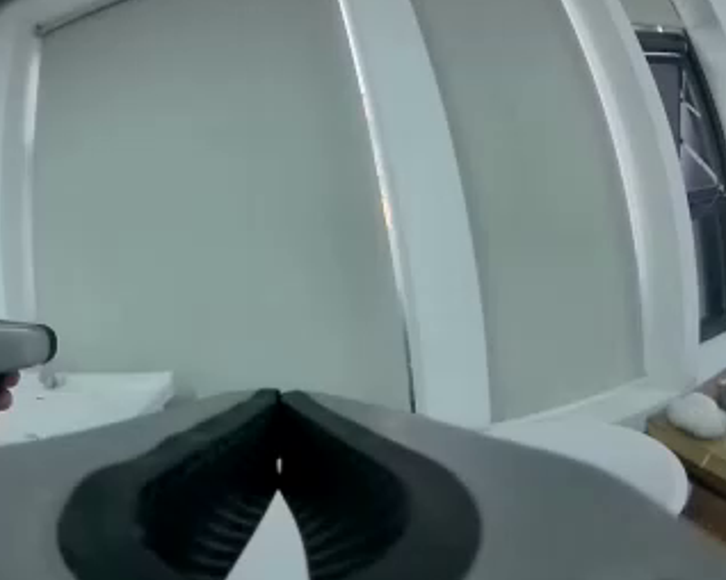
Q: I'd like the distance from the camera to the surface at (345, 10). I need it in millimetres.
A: 1151 millimetres, roughly.
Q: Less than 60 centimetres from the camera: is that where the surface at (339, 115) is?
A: No.
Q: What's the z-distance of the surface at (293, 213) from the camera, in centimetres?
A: About 124.4 centimetres from the camera.
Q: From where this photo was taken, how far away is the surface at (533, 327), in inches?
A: I'd say 53.9 inches.
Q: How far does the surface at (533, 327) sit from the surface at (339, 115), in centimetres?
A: Around 111.8 centimetres, point to point.
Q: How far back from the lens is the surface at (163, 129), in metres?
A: It's about 1.147 metres away.
